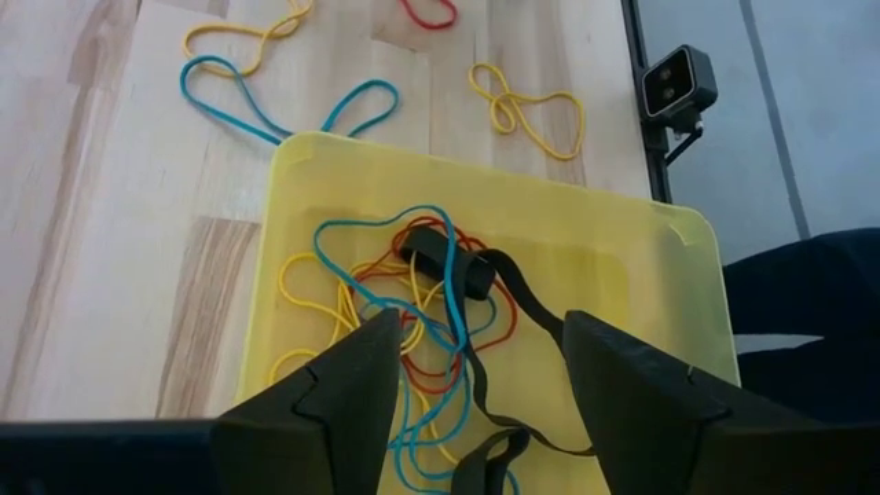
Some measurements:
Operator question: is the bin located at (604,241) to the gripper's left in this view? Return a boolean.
False

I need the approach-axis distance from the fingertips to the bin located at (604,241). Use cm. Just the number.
20.6

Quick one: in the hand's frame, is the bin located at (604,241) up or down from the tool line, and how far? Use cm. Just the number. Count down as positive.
4.5

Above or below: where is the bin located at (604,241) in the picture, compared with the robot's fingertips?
Above

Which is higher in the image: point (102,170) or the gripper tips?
Point (102,170)

